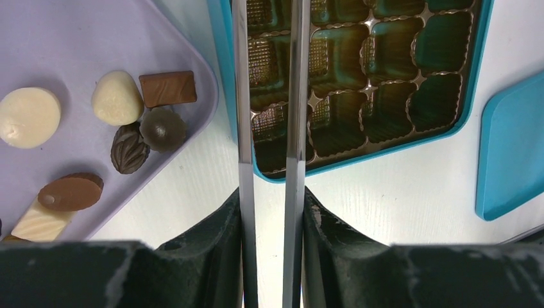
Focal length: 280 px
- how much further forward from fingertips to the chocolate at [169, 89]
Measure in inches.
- 2.6 inches
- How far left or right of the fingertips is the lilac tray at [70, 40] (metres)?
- left 0.119 metres
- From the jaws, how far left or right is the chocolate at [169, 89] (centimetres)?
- left 6.6 centimetres
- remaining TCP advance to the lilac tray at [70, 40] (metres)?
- 0.076 metres
